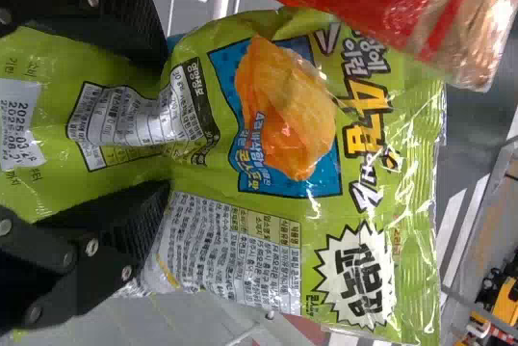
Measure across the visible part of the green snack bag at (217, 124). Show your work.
Physical span ~ 10.0 cm
Endpoints: (213, 292), (220, 20)
Apparent span = sqrt((220 - 213)**2 + (292 - 20)**2) = 272 px
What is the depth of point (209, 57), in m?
0.139
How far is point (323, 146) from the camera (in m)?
0.132
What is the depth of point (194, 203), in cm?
14.3
